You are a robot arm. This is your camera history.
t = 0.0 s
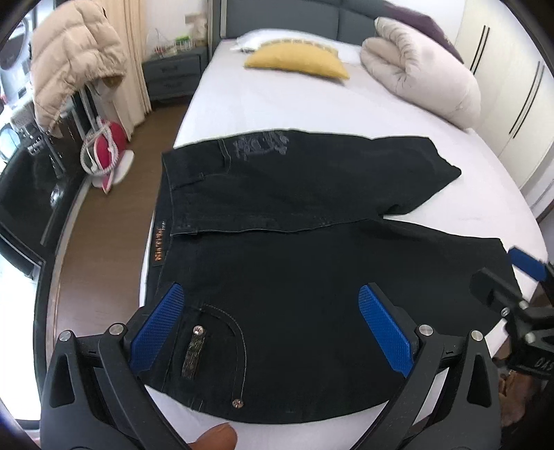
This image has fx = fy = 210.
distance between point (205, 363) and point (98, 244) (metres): 1.226
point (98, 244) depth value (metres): 0.954
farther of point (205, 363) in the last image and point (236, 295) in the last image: point (236, 295) in the last image
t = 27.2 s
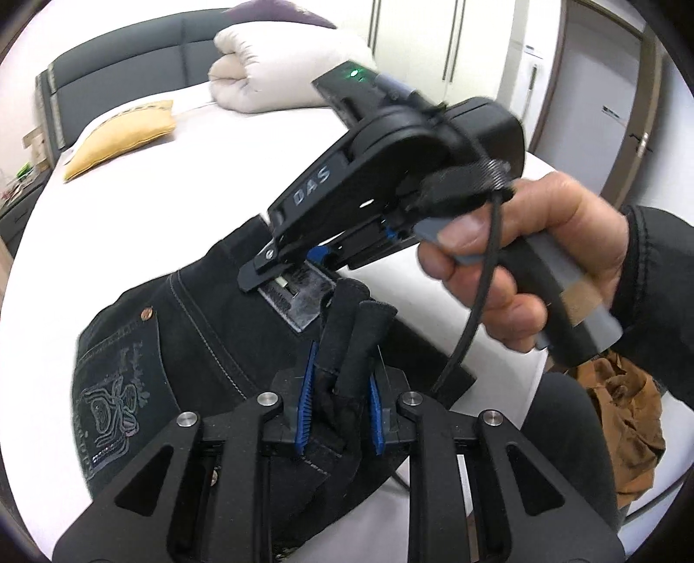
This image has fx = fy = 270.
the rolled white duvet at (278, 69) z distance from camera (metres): 0.680
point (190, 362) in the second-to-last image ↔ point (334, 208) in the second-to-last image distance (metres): 0.282
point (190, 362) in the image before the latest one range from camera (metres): 0.178
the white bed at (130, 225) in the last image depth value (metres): 0.284
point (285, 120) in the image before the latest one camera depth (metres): 0.460
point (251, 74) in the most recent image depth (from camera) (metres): 0.653
